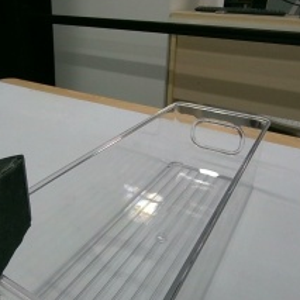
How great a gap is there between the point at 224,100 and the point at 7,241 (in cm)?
152.4

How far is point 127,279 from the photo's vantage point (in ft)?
0.671

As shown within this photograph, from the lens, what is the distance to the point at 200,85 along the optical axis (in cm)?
155.2

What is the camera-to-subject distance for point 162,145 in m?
0.340

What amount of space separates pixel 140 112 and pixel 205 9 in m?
1.247

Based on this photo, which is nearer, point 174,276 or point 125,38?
point 174,276

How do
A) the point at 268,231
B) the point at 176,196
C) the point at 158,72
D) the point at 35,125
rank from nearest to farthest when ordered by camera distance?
the point at 268,231, the point at 176,196, the point at 35,125, the point at 158,72

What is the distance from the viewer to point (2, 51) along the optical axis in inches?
63.43

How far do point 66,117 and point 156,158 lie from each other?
0.213m

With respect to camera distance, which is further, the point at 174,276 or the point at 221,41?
the point at 221,41

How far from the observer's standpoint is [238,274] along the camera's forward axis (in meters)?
0.214

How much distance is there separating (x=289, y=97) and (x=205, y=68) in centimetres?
41.0

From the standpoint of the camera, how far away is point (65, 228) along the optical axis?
209 mm

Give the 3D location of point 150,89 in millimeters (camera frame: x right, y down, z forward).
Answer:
(-1, -329, 1664)

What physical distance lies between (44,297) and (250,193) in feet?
0.657

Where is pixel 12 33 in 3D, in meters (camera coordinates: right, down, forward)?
(-0.715, -0.606, 1.549)

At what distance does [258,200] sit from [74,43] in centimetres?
172.0

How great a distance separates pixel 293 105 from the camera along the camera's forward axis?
1.377m

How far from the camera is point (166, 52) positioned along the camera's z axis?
1538 mm

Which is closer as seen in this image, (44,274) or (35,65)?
(44,274)

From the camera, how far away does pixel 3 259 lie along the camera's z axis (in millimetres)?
77

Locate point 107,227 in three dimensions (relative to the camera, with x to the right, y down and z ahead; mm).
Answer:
(-35, 64, 251)

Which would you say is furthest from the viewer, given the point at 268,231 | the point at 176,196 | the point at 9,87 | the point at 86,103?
the point at 9,87
